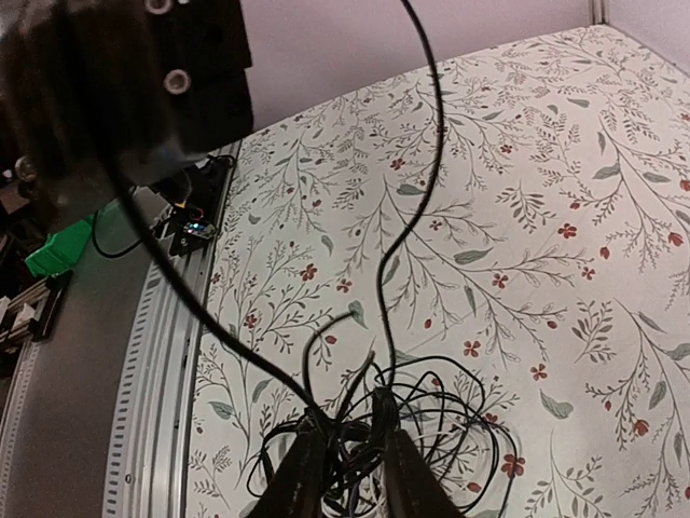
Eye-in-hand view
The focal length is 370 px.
<question>Which has the larger distance to the camera, pixel column 301, row 368 or pixel column 336, row 246?</question>
<answer>Pixel column 336, row 246</answer>
<question>Find the distance between pixel column 294, row 501 and the camera. No need to be exact.</question>
<answer>6 cm</answer>
<question>Depth of pixel column 202, row 262 from the viewer? No need to be exact.</question>
<answer>45 cm</answer>
<question>How far is pixel column 289, row 266 away from pixel column 336, row 246? No need to be exact.</question>
<answer>5 cm</answer>
<question>What's the range from the camera to pixel column 607, row 152? No need to be exact.</question>
<answer>31 cm</answer>
<question>Identify whichever of pixel column 500, row 262 and pixel column 289, row 266 lies farther from the camera.</question>
<answer>Pixel column 289, row 266</answer>
